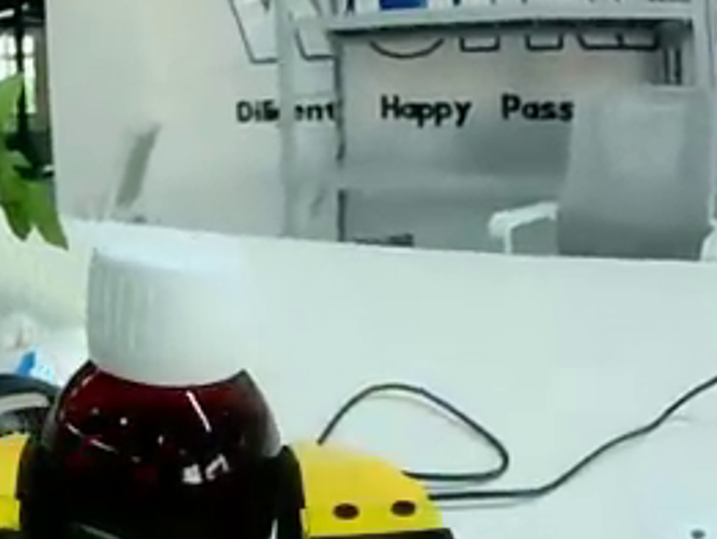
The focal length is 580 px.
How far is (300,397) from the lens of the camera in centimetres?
47.2

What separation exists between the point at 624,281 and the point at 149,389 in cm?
74.6

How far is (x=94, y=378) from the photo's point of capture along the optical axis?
9.1 centimetres

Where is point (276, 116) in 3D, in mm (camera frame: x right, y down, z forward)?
(-382, -723, 2683)

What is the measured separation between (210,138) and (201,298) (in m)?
2.890

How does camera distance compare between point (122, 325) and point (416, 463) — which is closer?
point (122, 325)

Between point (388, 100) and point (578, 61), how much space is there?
0.859 meters

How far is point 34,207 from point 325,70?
6.993ft

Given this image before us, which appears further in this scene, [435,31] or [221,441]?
[435,31]

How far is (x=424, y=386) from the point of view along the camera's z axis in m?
0.491

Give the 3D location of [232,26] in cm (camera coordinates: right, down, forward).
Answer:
(-58.3, -118.3, 261.1)

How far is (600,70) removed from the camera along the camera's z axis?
7.126ft

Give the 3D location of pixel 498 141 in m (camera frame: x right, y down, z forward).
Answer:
(0.610, -0.507, 2.386)

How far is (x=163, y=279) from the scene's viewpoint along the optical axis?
0.282 ft

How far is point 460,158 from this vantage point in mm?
2453

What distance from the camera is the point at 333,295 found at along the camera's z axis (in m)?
0.713

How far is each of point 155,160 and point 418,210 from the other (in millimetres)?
1446

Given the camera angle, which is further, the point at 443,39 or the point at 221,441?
the point at 443,39

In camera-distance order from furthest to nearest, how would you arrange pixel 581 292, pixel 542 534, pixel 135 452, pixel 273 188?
pixel 273 188, pixel 581 292, pixel 542 534, pixel 135 452

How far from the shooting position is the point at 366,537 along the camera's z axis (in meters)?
0.082

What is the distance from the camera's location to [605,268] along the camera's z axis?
2.562 feet

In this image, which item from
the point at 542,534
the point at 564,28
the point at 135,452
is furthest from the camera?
the point at 564,28

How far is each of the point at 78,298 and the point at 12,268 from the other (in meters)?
0.198
